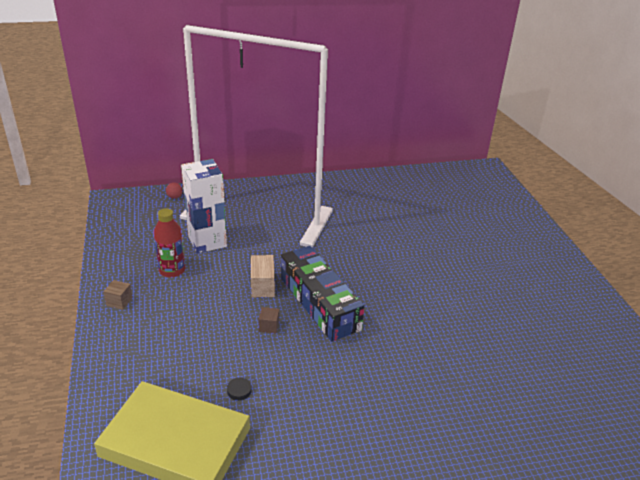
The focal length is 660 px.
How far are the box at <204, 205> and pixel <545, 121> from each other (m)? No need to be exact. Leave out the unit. 2.9
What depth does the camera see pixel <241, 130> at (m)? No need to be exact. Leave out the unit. 1.7
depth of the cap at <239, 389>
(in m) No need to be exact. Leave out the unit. 1.1
